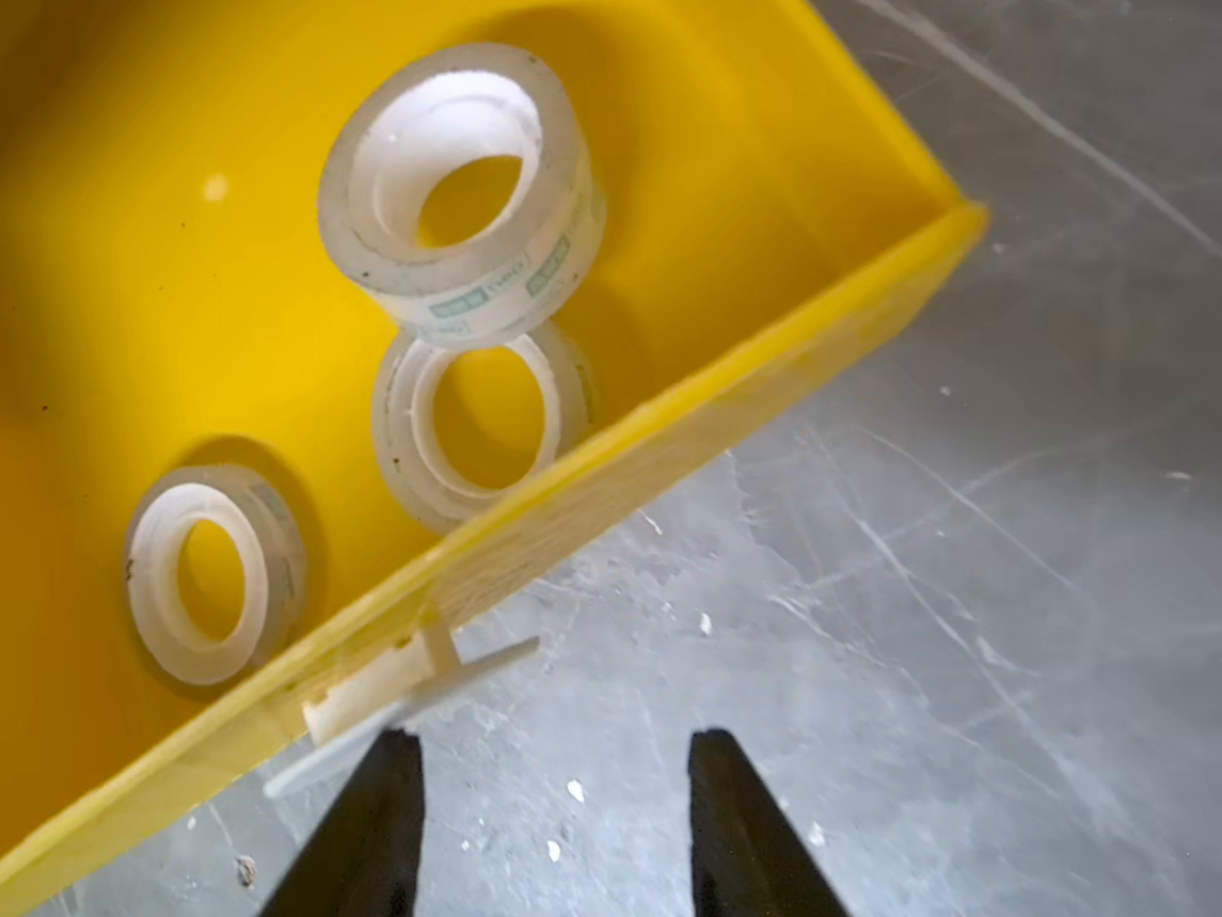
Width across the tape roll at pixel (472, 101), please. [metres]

For the tape roll at pixel (472, 101), the width is 0.045 metres.

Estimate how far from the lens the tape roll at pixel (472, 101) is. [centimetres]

The tape roll at pixel (472, 101) sits 11.8 centimetres from the camera.

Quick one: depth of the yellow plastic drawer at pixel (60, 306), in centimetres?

The depth of the yellow plastic drawer at pixel (60, 306) is 17.9 centimetres.

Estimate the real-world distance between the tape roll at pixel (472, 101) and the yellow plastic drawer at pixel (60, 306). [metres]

Going straight from the tape roll at pixel (472, 101) to the yellow plastic drawer at pixel (60, 306) covers 0.127 metres.

